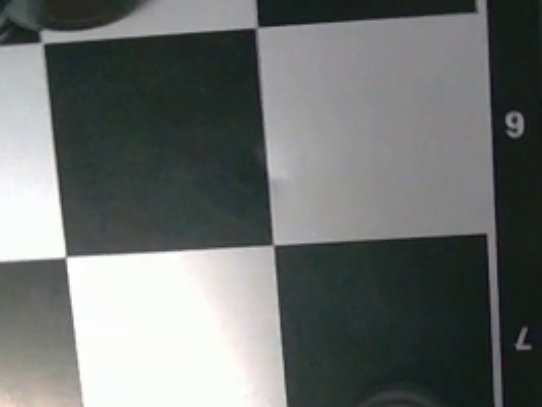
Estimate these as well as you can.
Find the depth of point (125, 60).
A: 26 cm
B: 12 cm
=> B
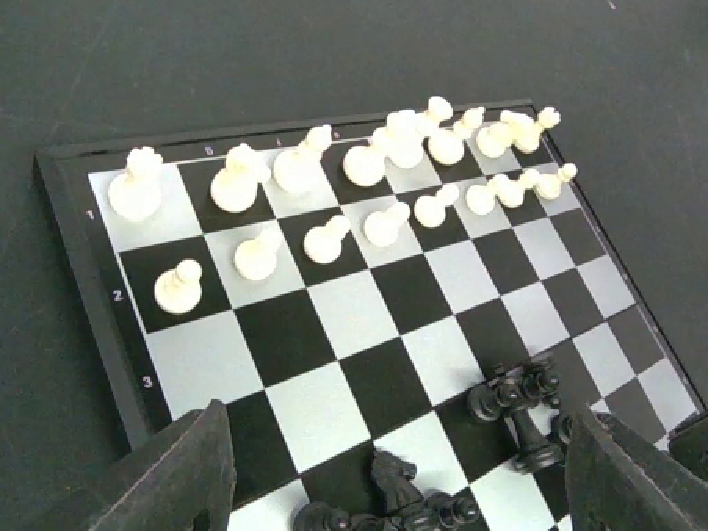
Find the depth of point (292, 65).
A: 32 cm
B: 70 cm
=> A
